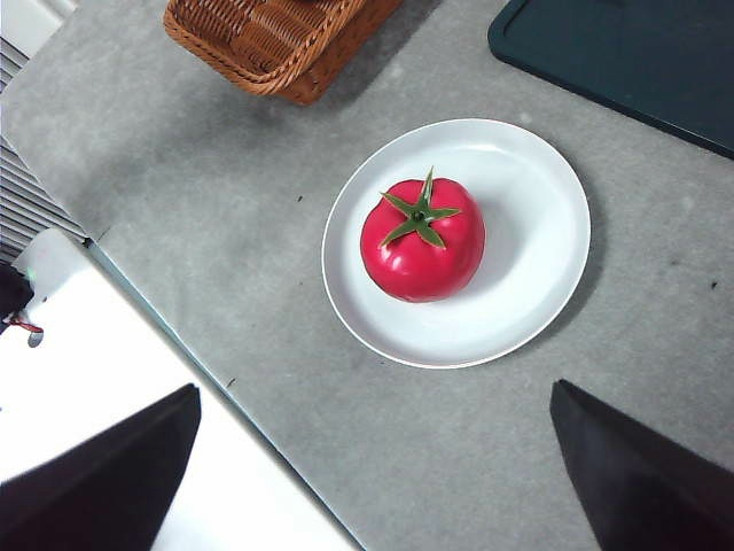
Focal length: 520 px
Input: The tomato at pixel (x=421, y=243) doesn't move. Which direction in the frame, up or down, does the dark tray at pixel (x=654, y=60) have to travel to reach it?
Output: down
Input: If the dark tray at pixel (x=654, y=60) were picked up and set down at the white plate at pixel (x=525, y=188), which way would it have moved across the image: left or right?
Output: left
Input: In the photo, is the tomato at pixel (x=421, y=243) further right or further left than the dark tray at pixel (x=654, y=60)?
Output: left
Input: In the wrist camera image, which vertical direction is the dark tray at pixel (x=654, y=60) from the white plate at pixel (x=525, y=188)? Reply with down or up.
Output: up
